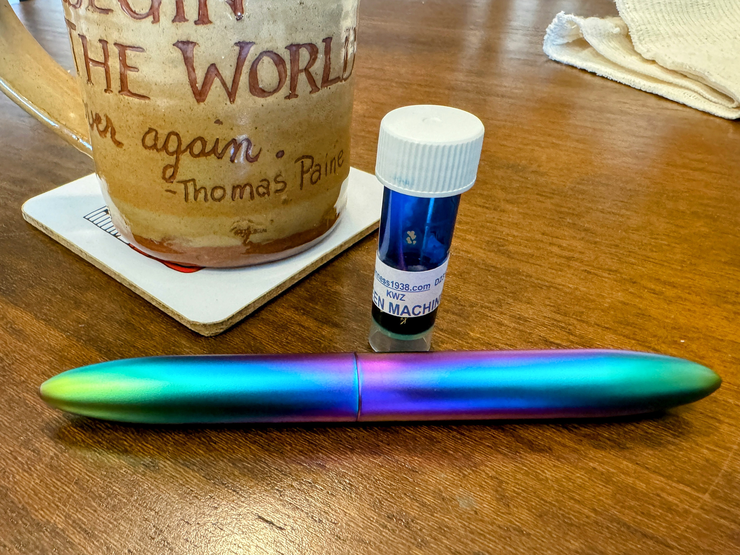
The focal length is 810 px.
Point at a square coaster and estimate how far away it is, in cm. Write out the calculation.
Location: (173, 280)
Endpoints: (25, 218), (368, 278)
Span in pixels = √((368 − 25)² + (278 − 218)²) = 348 px
True span ≈ 8.7 cm
Depth = focal length × true span ÷ span in pixels = 810 × 8.7 ÷ 348 = 20.2 cm
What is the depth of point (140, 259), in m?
0.203
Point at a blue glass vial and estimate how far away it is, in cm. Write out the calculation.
Location: (419, 218)
Endpoints: (396, 349), (437, 107)
Span in pixels = √((437 − 396)² + (349 − 107)²) = 245 px
True span ≈ 5.2 cm
Depth = focal length × true span ÷ span in pixels = 810 × 5.2 ÷ 245 = 17.2 cm
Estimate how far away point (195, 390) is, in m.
0.157
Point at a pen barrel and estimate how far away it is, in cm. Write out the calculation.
Location: (525, 384)
Endpoints: (362, 388), (718, 382)
Span in pixels = √((718 − 362)² + (388 − 382)²) = 356 px
True span ≈ 7.2 cm
Depth = focal length × true span ÷ span in pixels = 810 × 7.2 ÷ 356 = 16.4 cm
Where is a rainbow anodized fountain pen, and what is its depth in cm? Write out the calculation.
Location: (377, 386)
Endpoints: (40, 391), (718, 380)
Span in pixels = √((718 − 40)² + (391 − 380)²) = 678 px
True span ≈ 13.6 cm
Depth = focal length × true span ÷ span in pixels = 810 × 13.6 ÷ 678 = 16.2 cm
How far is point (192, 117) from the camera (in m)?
0.172
